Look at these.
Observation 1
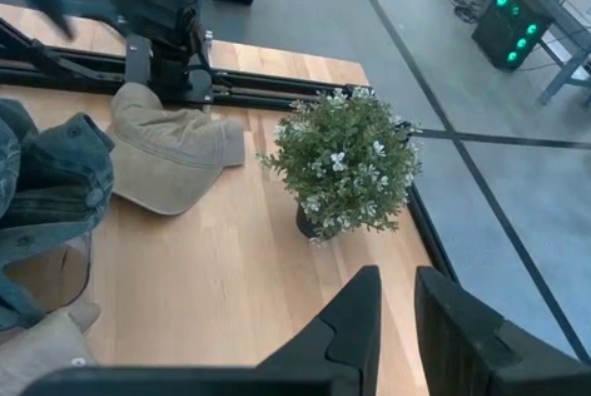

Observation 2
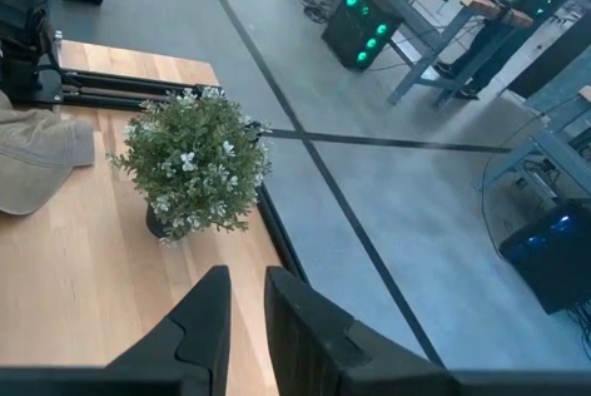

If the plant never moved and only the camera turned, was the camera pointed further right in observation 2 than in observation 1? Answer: Yes
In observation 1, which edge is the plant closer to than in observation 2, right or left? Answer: Right
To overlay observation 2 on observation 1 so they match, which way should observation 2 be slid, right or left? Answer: Right
